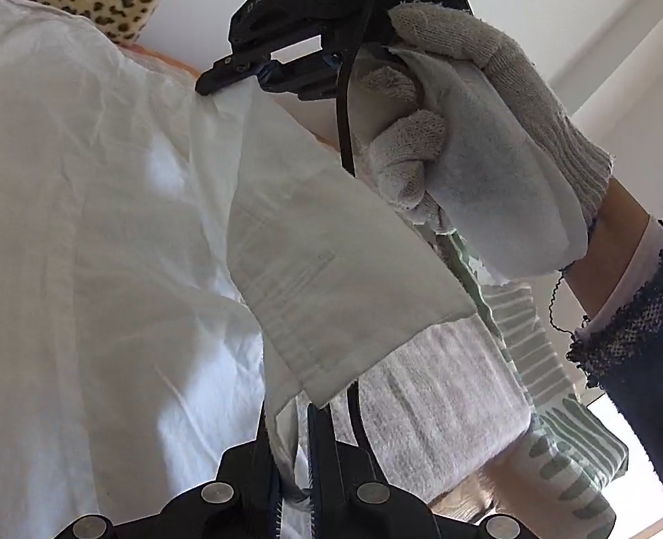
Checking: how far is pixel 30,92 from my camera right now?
Around 23 centimetres.

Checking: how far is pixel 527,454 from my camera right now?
Around 54 centimetres.

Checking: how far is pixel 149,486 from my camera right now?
Around 13 centimetres.

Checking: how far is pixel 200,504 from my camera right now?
Around 7 centimetres.

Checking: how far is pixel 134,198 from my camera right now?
Around 24 centimetres.

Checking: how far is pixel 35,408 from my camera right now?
Around 12 centimetres.

